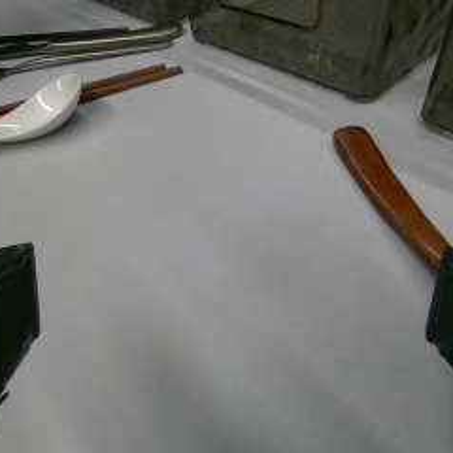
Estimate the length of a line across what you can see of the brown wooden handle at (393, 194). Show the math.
Real size ≈ 1.4 cm
Opposite edges: (377, 206), (403, 187)
Size in pixels = sqrt((403 - 377)^2 + (206 - 187)^2) = 32 px
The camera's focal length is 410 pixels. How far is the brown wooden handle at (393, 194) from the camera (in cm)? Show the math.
Distance = focal length * real size / size in pixels = 410 * 1.4 / 32 = 17.9 cm
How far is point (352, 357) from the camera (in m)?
0.13
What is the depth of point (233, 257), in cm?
16.7
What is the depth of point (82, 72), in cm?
29.7
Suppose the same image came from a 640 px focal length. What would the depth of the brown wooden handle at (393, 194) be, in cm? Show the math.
Distance = focal length * real size / size in pixels = 640 * 1.4 / 32 = 28.0 cm
